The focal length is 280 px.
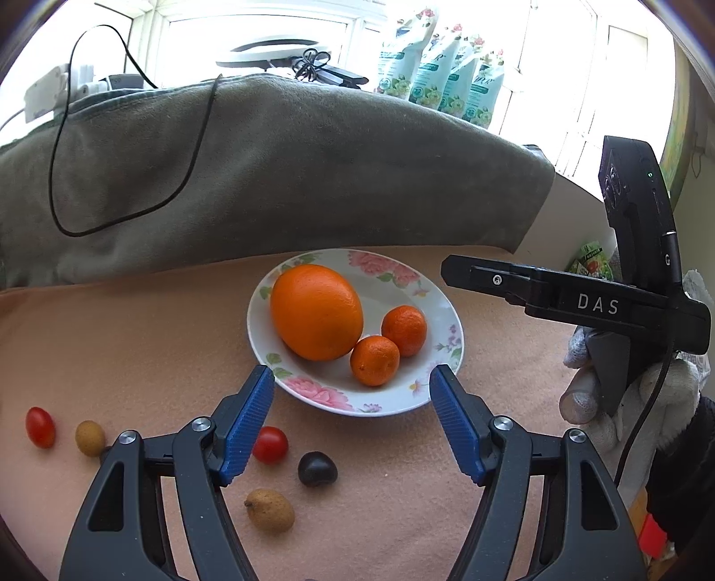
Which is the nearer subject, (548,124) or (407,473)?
(407,473)

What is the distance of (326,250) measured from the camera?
27.9 cm

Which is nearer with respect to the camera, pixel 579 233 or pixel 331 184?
pixel 331 184

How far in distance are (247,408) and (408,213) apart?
0.929 feet

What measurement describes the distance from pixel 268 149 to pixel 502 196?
32.0 cm

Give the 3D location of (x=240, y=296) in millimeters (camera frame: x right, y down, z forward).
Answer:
(-107, -1, 247)

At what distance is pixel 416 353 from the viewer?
0.739 ft

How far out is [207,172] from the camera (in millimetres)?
193

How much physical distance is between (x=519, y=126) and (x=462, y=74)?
1089 mm

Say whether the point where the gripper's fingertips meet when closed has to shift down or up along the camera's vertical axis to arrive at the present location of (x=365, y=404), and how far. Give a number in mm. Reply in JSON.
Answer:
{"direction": "down", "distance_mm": 35}

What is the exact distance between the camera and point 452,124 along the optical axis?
245 mm

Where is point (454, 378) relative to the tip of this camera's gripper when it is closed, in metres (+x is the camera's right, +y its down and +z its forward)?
(0.041, -0.002, -0.028)

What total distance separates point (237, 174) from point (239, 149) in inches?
0.86

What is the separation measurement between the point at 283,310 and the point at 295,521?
0.466 feet

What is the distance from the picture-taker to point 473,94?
0.391 metres

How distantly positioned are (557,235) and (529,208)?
19.9 centimetres

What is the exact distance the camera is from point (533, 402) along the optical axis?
0.689ft

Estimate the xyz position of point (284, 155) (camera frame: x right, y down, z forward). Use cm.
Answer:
(-5.7, -11.9, 20.4)

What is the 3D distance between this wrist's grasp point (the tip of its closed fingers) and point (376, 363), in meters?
0.059

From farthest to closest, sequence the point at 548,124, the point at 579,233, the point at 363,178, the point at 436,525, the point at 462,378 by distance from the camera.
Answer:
the point at 548,124 > the point at 579,233 > the point at 363,178 > the point at 462,378 > the point at 436,525

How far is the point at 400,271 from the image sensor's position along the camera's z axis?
0.919 feet

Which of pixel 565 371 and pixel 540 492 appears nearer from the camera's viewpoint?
pixel 540 492

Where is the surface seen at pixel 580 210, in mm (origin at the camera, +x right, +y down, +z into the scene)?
(517, -197, 440)

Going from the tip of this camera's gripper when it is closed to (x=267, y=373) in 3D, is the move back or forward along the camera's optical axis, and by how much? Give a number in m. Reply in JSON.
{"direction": "back", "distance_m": 0.020}

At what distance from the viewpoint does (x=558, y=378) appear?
234mm

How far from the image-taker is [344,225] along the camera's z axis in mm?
289

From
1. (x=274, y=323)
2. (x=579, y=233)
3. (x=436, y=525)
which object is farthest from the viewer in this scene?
(x=579, y=233)
